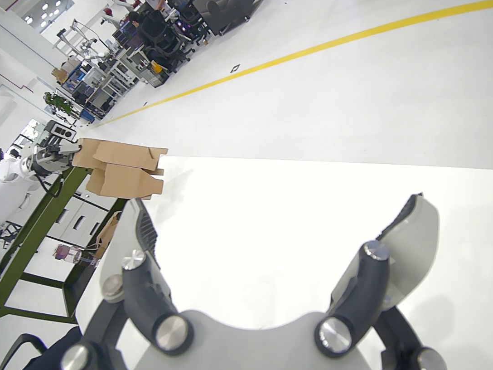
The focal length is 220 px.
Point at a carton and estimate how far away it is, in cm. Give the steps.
Location: (123, 172)
Endpoints: (114, 196), (121, 143)
Span in the image = √((121 − 114)² + (196 − 143)²) = 53 px
True span ≈ 13.8 cm
Distance from the camera = focal length × true span ÷ span in the image = 220 × 13.8 ÷ 53 = 57.3 cm
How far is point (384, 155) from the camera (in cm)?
99.6
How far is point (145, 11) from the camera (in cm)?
302.9
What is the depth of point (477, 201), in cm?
23.6
